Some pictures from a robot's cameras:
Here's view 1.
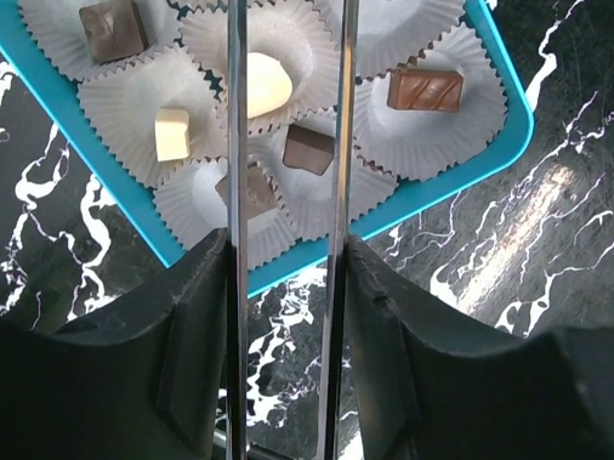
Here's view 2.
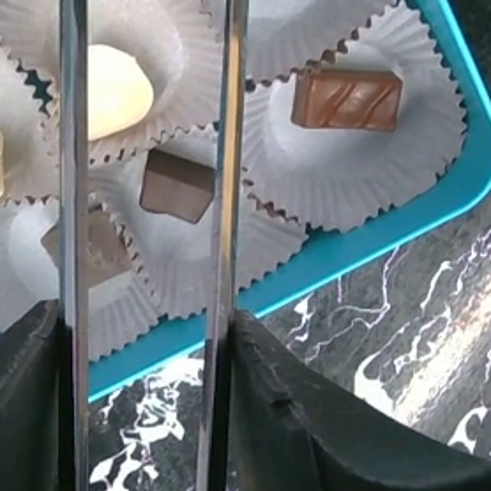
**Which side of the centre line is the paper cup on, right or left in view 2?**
right

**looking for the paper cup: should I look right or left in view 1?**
right

